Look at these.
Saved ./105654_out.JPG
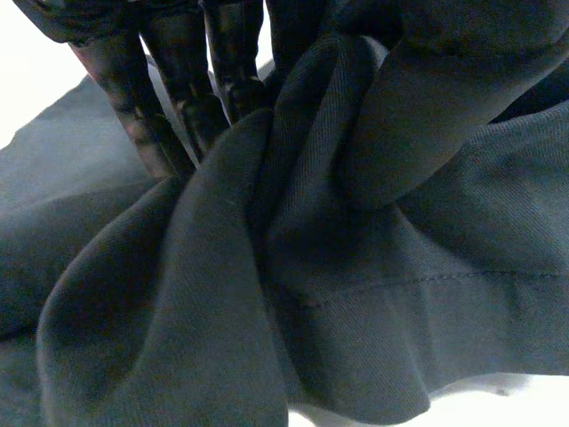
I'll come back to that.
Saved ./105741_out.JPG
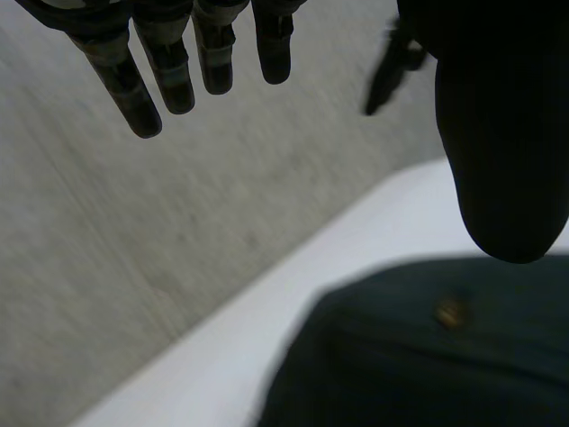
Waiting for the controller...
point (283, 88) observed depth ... 30.5 inches
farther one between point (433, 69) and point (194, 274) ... point (433, 69)
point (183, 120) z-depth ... 25.9 inches
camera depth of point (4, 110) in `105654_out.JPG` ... 21.3 inches
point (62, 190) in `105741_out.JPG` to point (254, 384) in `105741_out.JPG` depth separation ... 7.5 inches
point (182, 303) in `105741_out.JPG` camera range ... 24.4 inches
